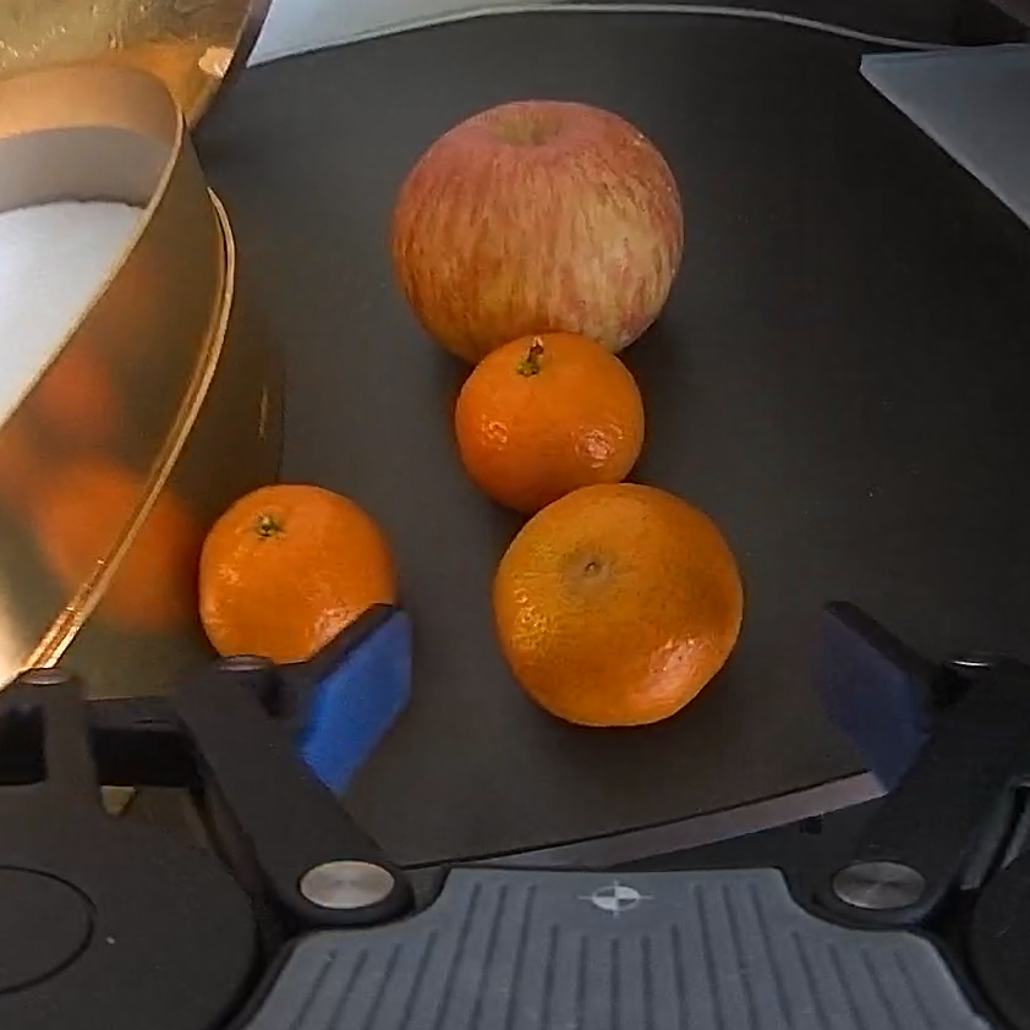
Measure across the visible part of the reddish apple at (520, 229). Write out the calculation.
Physical span: about 7.6 cm
Edges: (392, 239), (681, 218)
Span in the image = sqrt((681 - 392)^2 + (239 - 218)^2) = 290 px
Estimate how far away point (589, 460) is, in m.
0.204
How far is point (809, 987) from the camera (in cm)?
4.6
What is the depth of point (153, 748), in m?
0.078
